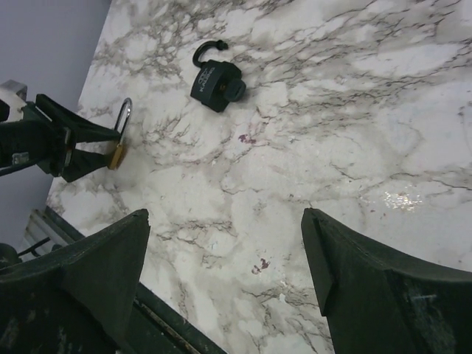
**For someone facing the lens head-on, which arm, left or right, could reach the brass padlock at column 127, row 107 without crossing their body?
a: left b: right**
b

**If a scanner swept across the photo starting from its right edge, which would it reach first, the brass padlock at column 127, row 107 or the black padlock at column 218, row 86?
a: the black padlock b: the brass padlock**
a

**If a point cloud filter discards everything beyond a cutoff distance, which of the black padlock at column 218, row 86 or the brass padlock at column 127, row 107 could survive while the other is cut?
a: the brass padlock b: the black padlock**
b

